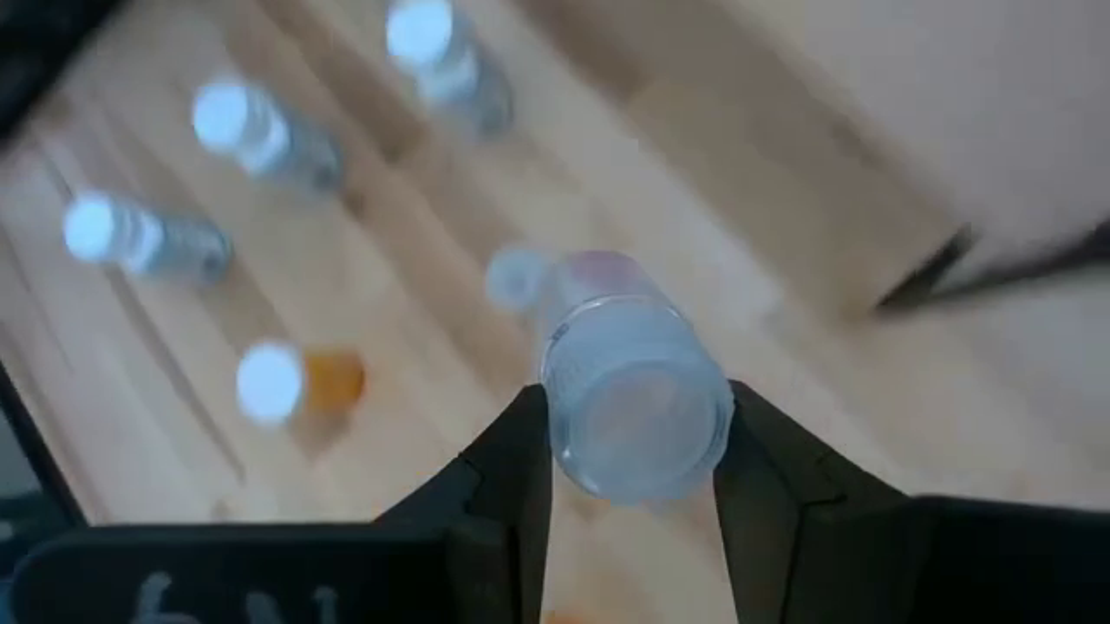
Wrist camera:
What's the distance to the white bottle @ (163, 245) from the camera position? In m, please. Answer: 0.367 meters
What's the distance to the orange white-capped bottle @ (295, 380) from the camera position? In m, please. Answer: 0.320 meters
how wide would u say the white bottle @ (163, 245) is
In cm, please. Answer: 4.1 centimeters
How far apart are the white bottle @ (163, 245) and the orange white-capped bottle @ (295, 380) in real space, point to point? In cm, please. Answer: 14.6 centimeters
